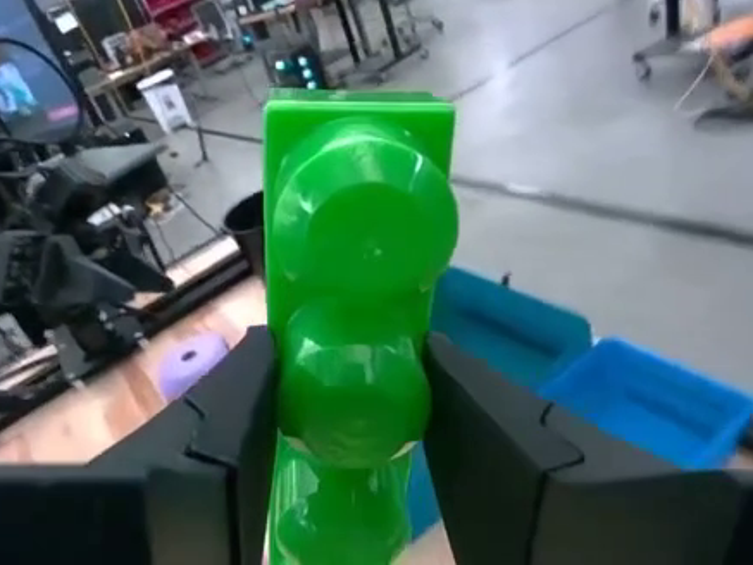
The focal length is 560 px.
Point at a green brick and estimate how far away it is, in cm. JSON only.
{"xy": [359, 273], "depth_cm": 8.6}
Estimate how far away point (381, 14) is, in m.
5.052
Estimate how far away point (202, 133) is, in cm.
495.2
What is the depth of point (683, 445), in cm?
41.0
